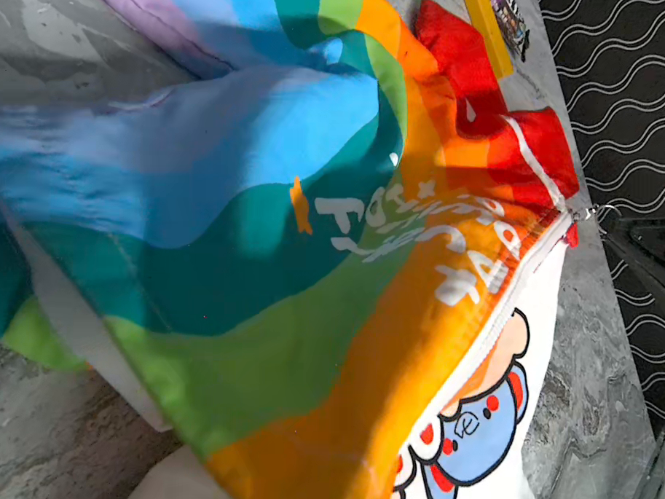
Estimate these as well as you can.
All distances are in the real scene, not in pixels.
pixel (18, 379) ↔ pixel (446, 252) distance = 16.4 cm
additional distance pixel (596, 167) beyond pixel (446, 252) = 56.3 cm
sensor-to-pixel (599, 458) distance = 52.3 cm
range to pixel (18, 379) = 19.0 cm
